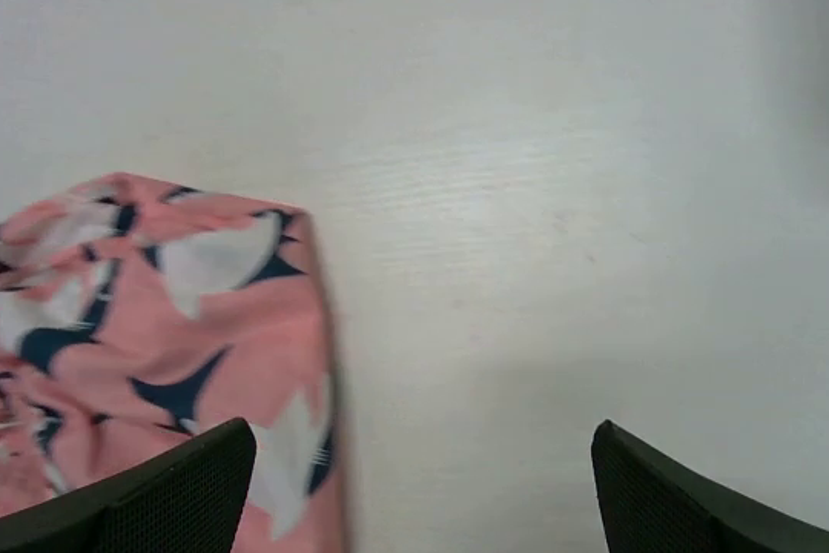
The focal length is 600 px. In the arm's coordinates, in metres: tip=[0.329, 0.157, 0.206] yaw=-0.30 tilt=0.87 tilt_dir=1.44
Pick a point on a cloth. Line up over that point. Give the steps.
Cloth: at (135, 312)
Going straight down, the gripper lands at: (502, 387)
Error right in the image ≈ -0.188 m
Error up in the image ≈ 0.038 m
Image right, in the arm's axes = (cos(yaw), sin(yaw)) = (cos(-0.30), sin(-0.30)) = (0.955, -0.296)
Image up, in the arm's axes = (-sin(yaw), cos(yaw)) = (0.296, 0.955)
Move = error right × image right + error up × image up = -0.188 × (0.955, -0.296) + 0.038 × (0.296, 0.955) = (-0.168, 0.092) m
Goal = tip + move = (0.329, 0.157) + (-0.168, 0.092) = (0.161, 0.249) m
Distance to move = √((-0.168)² + 0.092²) = 0.192 m
Already lined up (within 0.02 m)? 0.192 ≥ 0.02, so no
